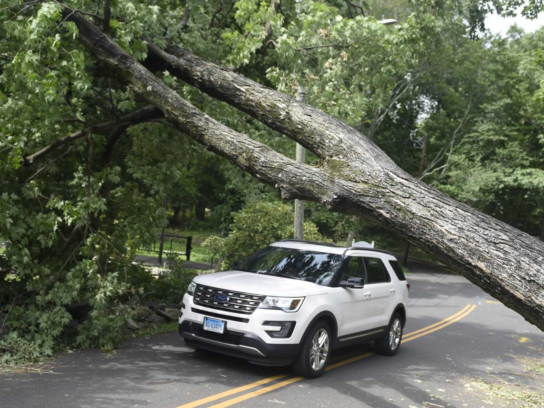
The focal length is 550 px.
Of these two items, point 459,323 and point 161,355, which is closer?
point 161,355

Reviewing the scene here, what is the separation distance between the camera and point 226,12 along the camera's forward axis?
13615 millimetres

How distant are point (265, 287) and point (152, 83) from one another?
3429 mm

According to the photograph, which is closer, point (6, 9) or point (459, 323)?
point (6, 9)

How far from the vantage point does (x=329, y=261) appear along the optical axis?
8.39 metres

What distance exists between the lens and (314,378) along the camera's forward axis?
7.52 meters

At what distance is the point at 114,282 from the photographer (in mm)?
8161

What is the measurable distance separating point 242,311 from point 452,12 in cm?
1967

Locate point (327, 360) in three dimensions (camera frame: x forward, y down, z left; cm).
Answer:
(789, 230, -82)

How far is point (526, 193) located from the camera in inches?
1274

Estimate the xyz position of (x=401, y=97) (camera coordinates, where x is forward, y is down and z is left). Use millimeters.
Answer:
(33810, -6612, -8057)

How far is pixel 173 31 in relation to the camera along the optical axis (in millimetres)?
10370

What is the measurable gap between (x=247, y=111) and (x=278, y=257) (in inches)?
91.1

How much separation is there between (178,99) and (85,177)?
2.05 metres

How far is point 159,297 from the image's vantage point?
39.6ft

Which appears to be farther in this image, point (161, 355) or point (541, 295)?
point (161, 355)

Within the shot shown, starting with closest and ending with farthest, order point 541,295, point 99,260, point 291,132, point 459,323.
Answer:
point 541,295, point 291,132, point 99,260, point 459,323

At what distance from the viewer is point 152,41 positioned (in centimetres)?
959

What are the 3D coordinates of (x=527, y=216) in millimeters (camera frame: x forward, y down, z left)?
(35806, 801, -17287)

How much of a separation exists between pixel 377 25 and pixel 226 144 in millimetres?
5669

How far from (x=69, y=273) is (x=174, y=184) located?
4.27 metres

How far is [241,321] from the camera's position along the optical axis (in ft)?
23.4

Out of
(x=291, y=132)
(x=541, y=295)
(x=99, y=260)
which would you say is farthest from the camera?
(x=99, y=260)
